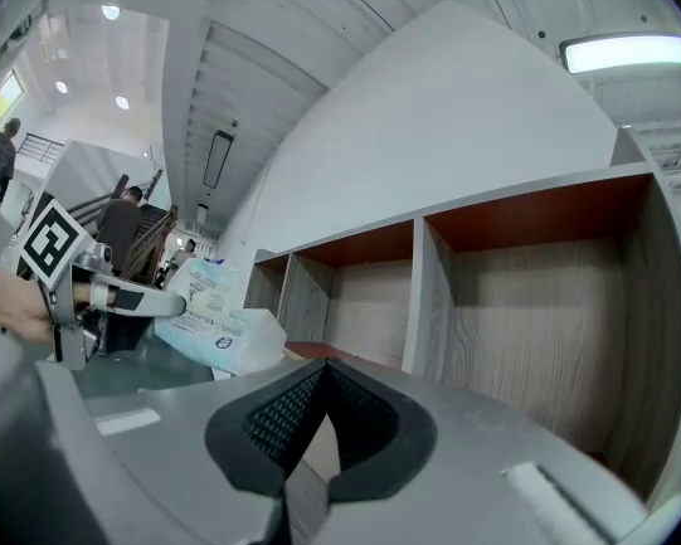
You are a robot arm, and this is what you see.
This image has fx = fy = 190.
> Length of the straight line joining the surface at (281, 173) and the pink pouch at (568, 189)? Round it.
Not in the image
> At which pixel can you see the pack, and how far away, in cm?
(222, 325), 17cm
